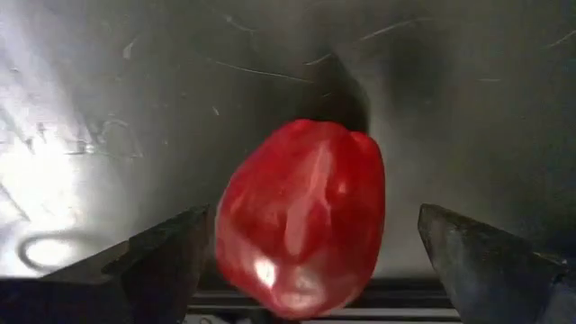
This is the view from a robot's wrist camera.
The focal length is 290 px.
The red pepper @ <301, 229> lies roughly 0.010 metres from the fingertips.
